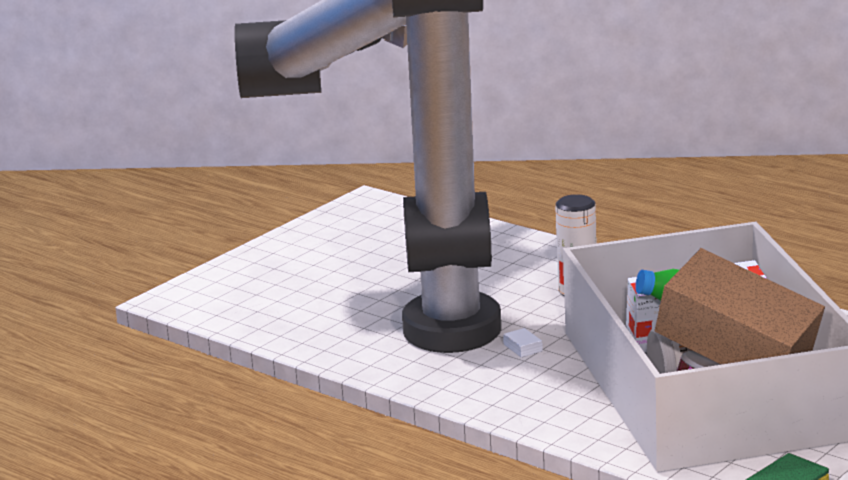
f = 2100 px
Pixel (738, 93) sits 5.35m from the camera.
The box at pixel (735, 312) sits 2.41m from the camera.
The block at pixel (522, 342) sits 2.68m from the camera.
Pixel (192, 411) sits 4.28m from the camera.
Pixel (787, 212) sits 5.06m from the camera.
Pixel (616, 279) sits 2.71m from the camera.
